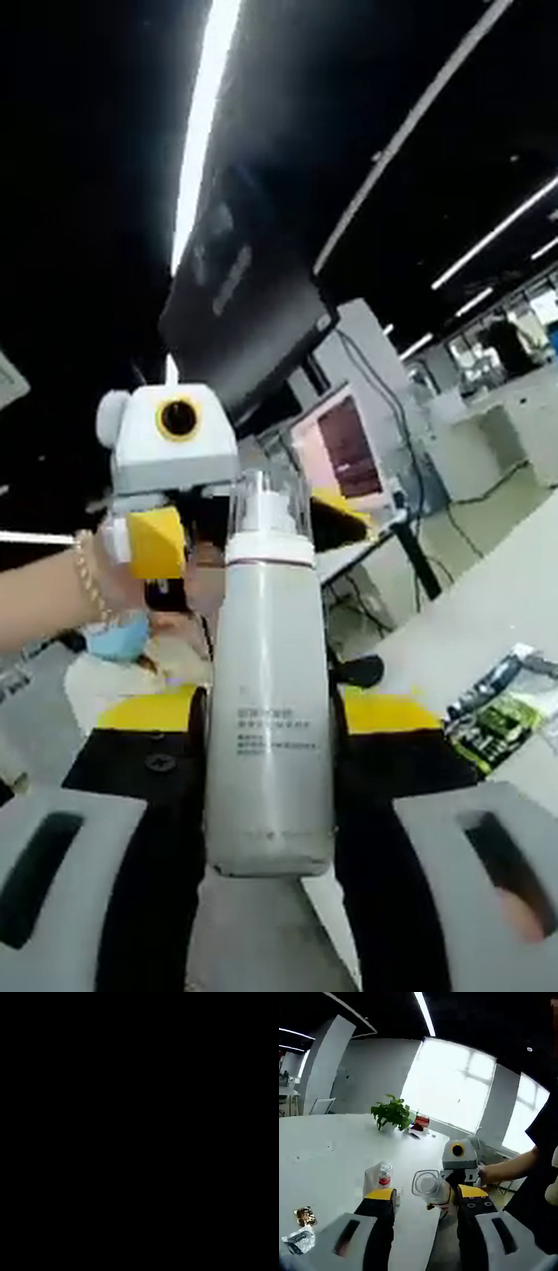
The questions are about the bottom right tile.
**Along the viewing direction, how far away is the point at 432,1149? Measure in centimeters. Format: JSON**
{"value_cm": 111.8}

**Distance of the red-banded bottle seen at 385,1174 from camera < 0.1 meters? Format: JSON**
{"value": false}

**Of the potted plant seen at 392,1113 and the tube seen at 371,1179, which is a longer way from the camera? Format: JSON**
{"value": "potted plant"}

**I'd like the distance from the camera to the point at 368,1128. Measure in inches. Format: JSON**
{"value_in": 41.8}

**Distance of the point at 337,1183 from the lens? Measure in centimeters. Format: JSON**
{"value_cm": 35.2}

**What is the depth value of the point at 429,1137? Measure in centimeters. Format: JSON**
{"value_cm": 153.8}

